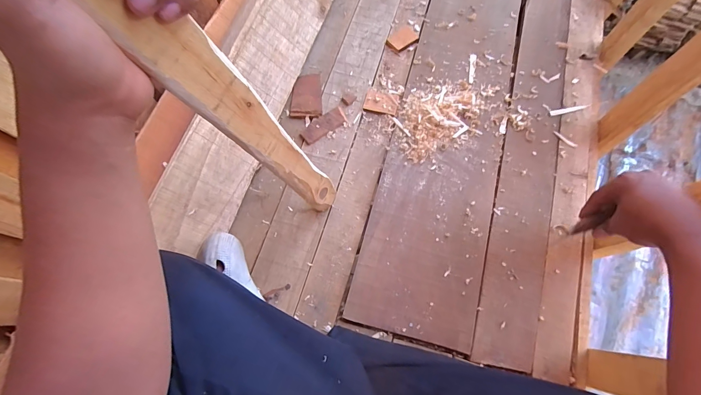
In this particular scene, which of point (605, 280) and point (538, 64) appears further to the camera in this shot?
point (605, 280)

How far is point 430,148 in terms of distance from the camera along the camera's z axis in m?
0.58

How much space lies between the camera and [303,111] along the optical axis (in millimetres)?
617

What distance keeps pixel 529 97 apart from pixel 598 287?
0.69 meters

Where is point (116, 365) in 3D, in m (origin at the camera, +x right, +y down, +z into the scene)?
(-0.162, 0.116, 0.226)

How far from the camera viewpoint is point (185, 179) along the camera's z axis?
487 millimetres

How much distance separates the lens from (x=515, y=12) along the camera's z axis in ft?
2.32

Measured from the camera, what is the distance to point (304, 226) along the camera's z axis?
1.787 feet

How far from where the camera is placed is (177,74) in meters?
0.21

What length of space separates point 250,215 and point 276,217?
0.144 feet

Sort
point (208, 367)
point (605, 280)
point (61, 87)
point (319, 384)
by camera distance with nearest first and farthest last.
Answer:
point (61, 87)
point (208, 367)
point (319, 384)
point (605, 280)

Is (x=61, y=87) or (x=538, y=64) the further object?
(x=538, y=64)

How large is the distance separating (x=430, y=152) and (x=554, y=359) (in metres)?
0.37

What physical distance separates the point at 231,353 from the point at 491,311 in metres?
0.38

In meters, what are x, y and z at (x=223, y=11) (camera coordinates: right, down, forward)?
(-0.227, -0.334, 0.584)

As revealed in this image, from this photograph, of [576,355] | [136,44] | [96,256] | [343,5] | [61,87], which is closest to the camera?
[61,87]

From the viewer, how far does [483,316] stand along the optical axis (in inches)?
19.45

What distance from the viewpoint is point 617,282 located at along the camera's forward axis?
36.50 inches

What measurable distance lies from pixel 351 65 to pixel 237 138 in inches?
17.27

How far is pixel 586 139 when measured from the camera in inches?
23.29

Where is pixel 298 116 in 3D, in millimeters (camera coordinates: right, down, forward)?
(-98, -152, 616)

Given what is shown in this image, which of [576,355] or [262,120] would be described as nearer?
[262,120]

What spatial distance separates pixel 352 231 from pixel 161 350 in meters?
0.33
